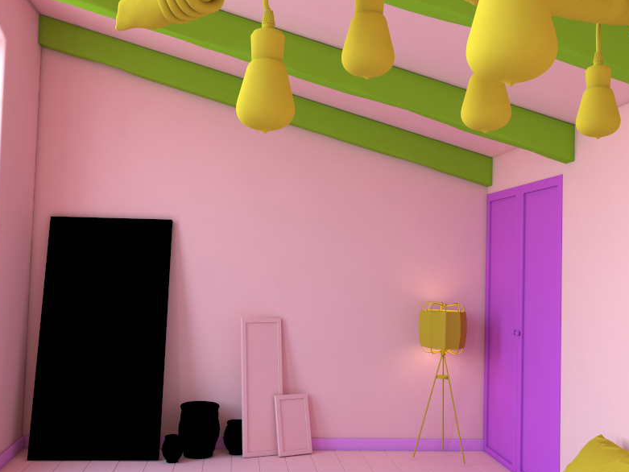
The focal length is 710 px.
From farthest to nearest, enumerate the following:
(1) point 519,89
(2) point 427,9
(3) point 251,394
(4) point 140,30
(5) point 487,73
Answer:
(3) point 251,394, (4) point 140,30, (1) point 519,89, (2) point 427,9, (5) point 487,73

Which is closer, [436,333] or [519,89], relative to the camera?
[519,89]

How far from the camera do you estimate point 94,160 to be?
689cm

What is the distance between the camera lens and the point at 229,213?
23.0 ft

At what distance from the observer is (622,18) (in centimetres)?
171

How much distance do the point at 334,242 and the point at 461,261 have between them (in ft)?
4.28

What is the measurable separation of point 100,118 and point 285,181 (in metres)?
1.91

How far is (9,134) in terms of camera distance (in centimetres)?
599

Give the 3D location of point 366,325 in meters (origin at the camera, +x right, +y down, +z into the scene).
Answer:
(0.52, 0.89, 7.13)

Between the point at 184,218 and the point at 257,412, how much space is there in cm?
199

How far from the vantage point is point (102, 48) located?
6.81 m

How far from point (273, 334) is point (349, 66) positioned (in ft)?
18.9

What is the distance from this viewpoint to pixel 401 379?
7.15 metres

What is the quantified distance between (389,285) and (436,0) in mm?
4033

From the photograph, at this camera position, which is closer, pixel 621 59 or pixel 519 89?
pixel 621 59

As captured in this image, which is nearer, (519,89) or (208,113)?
(519,89)

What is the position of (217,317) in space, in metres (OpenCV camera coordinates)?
(-0.95, 0.80, 6.97)

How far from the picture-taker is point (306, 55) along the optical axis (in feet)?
17.3

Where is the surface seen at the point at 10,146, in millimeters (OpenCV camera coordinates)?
(-2599, -762, 6046)

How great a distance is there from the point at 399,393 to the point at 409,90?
10.5 feet

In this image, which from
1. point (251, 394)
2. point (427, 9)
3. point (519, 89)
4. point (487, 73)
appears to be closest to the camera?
point (487, 73)

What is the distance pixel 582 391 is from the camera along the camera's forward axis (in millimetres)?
5246

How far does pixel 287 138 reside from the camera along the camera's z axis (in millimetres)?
7113
